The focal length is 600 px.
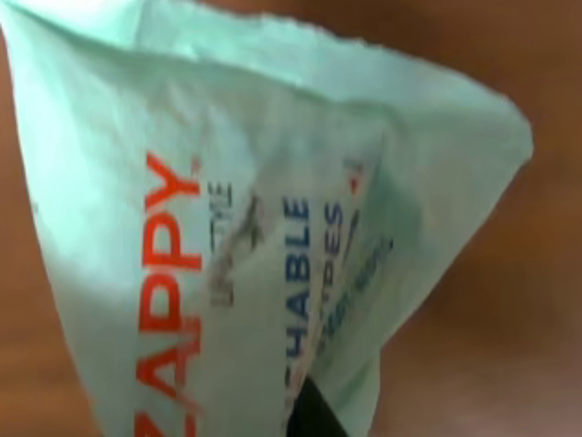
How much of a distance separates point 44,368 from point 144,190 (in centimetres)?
16.0

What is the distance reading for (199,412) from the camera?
66mm

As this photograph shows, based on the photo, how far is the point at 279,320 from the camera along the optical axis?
71mm

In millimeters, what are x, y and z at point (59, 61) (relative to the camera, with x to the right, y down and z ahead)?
(-30, -20, 73)

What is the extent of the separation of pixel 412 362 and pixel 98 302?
0.118 metres

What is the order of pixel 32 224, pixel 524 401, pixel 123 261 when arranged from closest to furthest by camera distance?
pixel 123 261 → pixel 524 401 → pixel 32 224

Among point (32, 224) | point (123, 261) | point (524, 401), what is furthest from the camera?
point (32, 224)

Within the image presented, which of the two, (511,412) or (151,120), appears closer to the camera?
(151,120)

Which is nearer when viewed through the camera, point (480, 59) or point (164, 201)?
point (164, 201)

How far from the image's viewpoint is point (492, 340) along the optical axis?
0.532ft

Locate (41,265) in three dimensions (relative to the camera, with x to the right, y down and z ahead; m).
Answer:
(-0.090, 0.017, 0.206)

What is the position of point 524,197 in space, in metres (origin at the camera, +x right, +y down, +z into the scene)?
(0.059, -0.006, 0.163)

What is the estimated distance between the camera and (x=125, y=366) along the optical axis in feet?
0.215

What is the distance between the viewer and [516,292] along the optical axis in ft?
0.530

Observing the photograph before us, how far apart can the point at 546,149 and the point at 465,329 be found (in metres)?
0.051

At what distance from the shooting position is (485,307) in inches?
6.42

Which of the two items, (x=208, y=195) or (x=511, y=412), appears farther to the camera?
(x=511, y=412)

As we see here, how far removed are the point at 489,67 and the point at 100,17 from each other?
0.119m

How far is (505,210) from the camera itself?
0.164 metres

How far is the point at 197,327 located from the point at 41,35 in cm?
4.3

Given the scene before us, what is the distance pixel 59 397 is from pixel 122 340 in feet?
0.505

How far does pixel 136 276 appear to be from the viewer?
2.60 inches

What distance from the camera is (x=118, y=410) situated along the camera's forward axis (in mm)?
66
